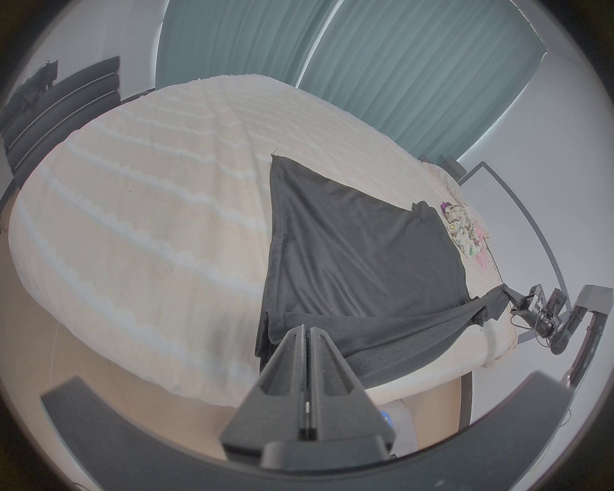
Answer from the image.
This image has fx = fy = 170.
<question>Compute the depth of pixel column 415, row 327 in camera coordinates. (Unit: m) Just the number.</question>
<answer>0.202</answer>
<question>Distance of pixel column 305, row 283 from camera < 0.34 m? Reply YES or NO.</question>
<answer>YES</answer>
<question>Looking at this photo, what's the depth of pixel column 158, row 178 (m)? Just the number.</question>
<answer>0.168</answer>
<question>So how far away from us is pixel column 177, row 160 in this picture (m)? Just the number.</question>
<answer>0.196</answer>
